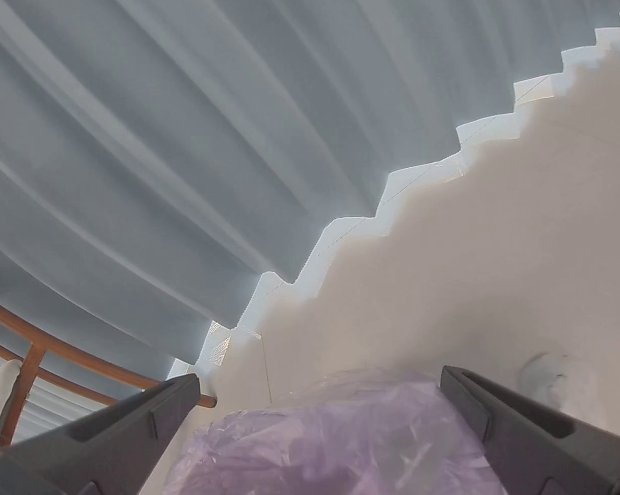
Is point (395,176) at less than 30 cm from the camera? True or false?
false
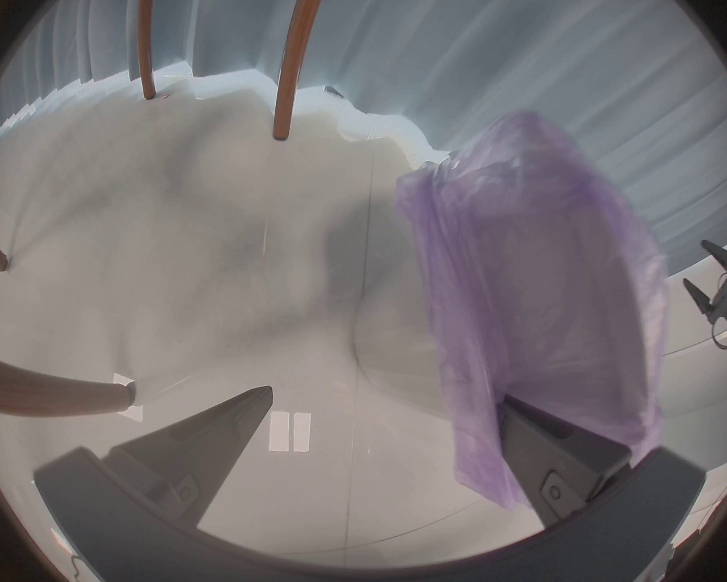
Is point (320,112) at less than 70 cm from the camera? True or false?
true
